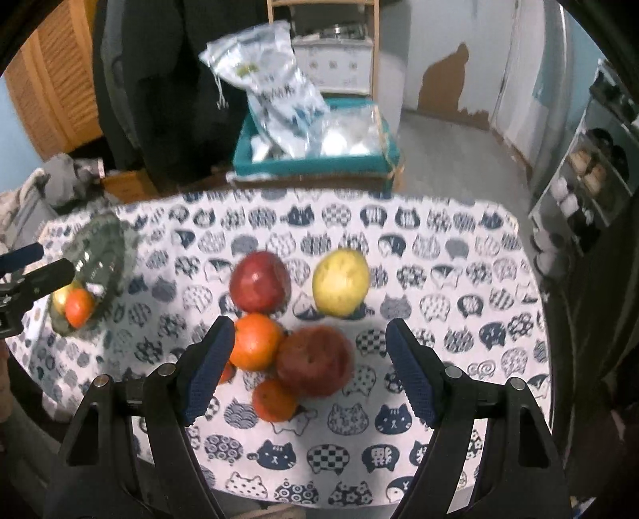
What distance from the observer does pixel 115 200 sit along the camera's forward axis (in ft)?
2.736

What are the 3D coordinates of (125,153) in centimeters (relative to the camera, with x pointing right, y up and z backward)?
(-56.3, 32.2, -54.8)

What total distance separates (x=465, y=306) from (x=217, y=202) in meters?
0.393

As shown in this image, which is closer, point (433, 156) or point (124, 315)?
point (124, 315)

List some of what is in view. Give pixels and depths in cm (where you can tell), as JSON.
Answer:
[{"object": "orange", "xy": [78, 306]}, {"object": "red apple", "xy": [260, 281], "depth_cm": 24.6}, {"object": "yellow fruit", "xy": [340, 281], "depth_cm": 24.8}, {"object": "glass bowl", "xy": [102, 249]}, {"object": "dark red fruit", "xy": [315, 367], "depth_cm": 20.0}]

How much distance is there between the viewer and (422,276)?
30.2 centimetres

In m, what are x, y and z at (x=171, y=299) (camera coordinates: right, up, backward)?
(-0.184, -0.055, -0.293)

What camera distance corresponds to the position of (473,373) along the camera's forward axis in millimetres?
220

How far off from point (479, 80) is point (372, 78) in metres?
1.162

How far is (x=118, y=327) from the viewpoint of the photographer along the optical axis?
10.26 inches

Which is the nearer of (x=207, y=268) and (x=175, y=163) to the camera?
(x=207, y=268)

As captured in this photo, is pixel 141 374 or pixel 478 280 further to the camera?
pixel 478 280

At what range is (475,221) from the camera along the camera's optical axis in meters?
0.320

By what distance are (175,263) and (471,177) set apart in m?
1.229

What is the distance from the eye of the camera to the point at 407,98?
4.041 ft

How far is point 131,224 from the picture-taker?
0.380 metres

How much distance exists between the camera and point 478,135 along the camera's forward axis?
46.55 inches

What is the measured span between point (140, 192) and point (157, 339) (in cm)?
84.2
